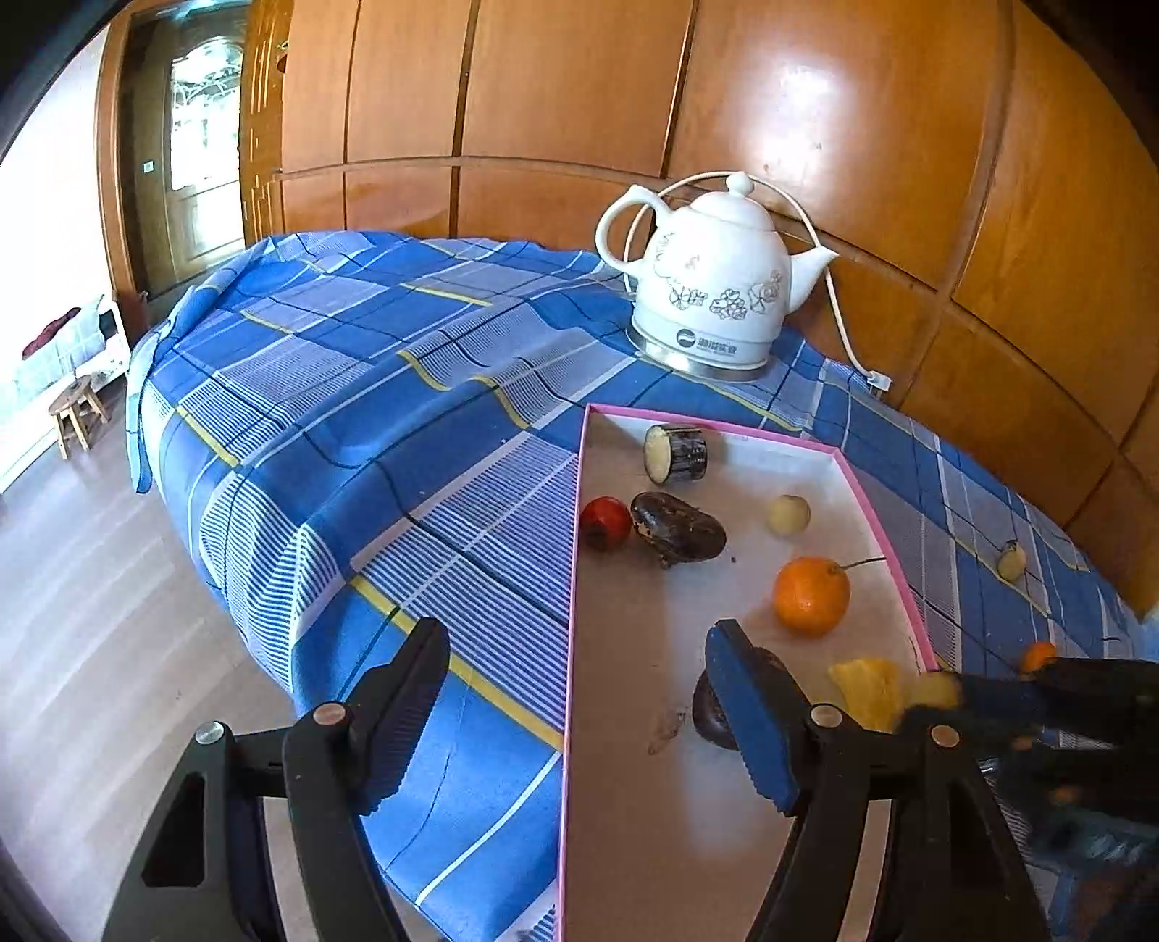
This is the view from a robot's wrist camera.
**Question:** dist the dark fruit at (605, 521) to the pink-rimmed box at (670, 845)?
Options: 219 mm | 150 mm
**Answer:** 150 mm

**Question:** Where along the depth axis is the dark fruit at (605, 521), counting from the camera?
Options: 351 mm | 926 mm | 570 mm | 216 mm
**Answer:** 216 mm

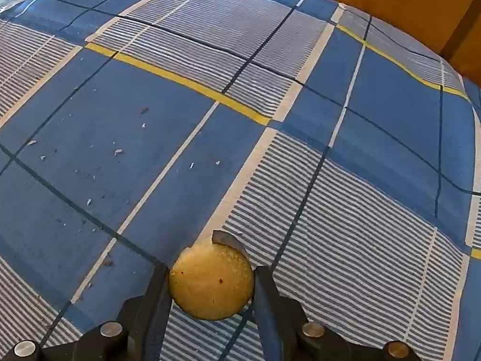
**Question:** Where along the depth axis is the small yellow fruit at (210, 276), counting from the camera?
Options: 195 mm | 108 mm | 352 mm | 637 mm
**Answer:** 108 mm

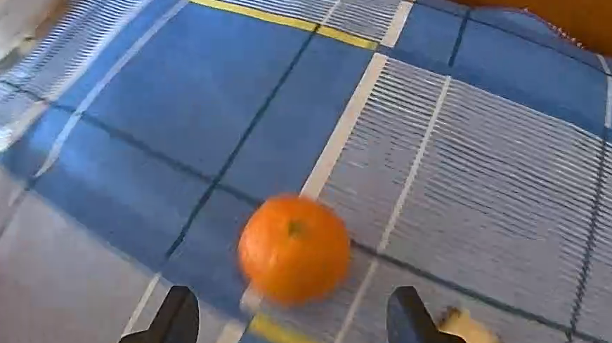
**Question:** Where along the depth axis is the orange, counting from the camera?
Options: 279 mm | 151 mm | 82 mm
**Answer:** 151 mm

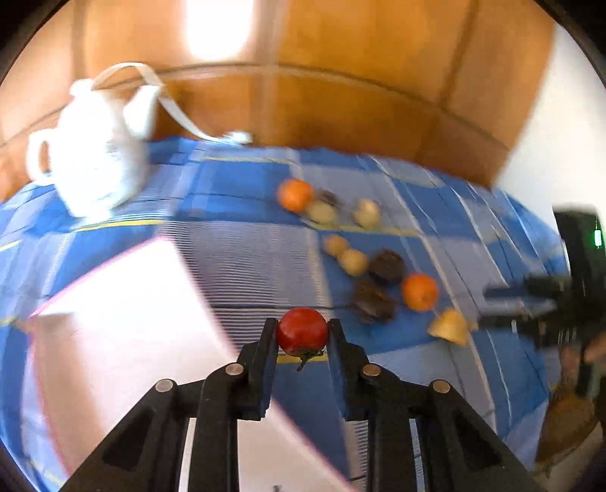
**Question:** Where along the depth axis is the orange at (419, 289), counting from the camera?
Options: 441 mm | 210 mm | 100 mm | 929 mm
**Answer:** 210 mm

